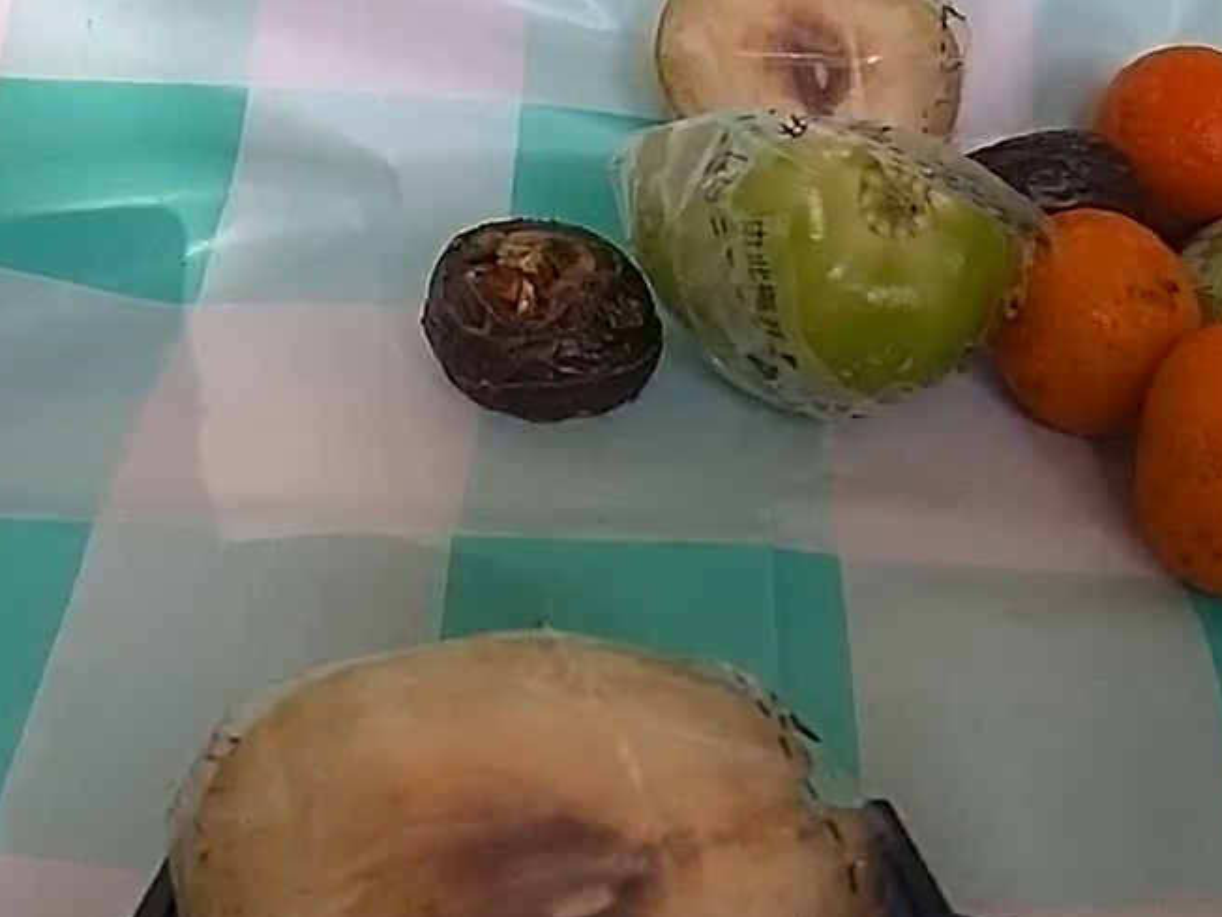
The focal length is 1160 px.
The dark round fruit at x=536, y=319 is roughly 0.039 metres across.
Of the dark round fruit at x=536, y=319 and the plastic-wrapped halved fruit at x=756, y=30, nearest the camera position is the dark round fruit.
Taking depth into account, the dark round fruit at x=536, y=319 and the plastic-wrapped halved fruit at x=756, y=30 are 0.087 metres apart.
